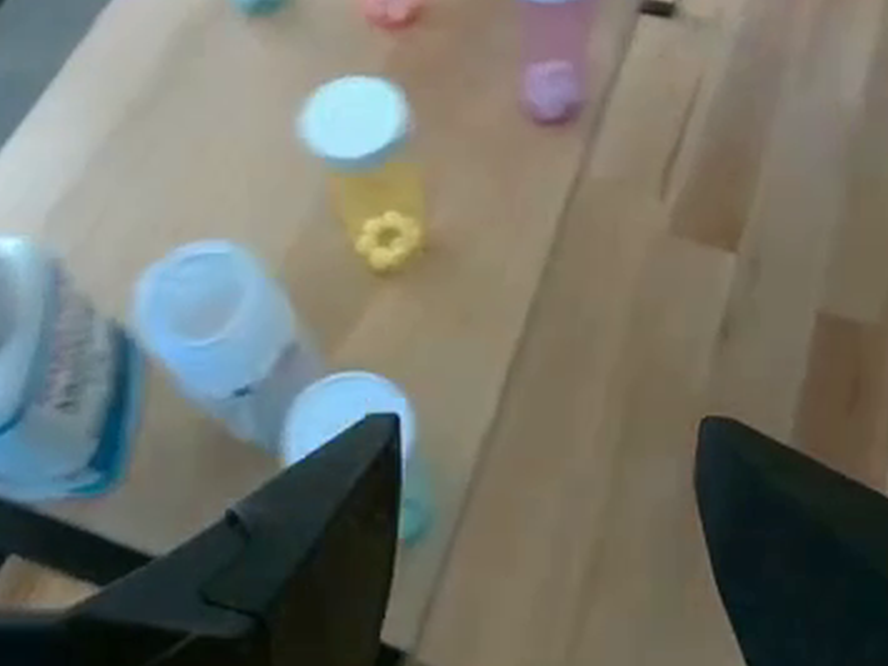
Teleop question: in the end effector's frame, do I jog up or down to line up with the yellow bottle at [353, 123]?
up
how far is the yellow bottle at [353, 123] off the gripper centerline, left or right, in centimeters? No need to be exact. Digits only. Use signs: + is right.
-4
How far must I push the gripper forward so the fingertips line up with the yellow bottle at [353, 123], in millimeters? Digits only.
108
